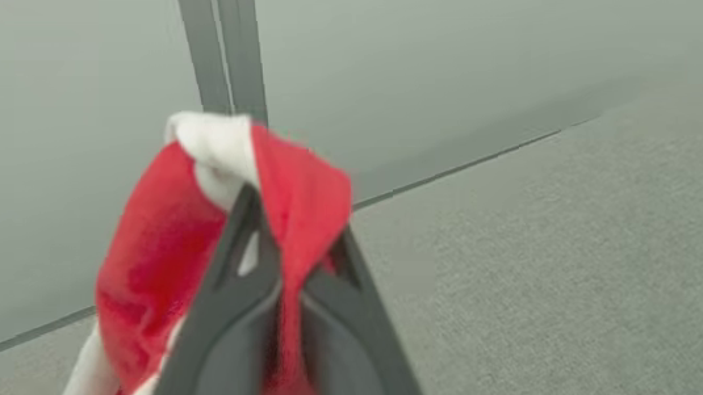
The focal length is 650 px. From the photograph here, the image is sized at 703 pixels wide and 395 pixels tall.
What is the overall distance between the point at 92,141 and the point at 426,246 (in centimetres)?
37.6

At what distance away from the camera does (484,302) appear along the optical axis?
449mm

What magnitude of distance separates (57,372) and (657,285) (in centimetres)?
40.6

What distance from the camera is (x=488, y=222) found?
51.1 cm

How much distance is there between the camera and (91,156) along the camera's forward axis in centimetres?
66.3

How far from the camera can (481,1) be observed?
79.3 centimetres

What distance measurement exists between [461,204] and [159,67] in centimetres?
33.2

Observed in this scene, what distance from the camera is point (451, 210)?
524 mm

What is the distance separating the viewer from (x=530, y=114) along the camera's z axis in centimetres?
98.4

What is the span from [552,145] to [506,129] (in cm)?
39.1

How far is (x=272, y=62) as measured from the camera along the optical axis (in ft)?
2.311

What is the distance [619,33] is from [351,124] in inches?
16.91

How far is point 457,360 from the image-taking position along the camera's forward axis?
1.365ft

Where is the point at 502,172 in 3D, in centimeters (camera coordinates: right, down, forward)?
(12.6, -2.2, 56.4)

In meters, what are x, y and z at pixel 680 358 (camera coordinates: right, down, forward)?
(0.196, 0.097, 0.419)

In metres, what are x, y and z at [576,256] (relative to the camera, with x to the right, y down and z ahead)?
(0.156, 0.041, 0.479)

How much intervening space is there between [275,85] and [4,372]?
0.422m

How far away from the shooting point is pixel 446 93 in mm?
868
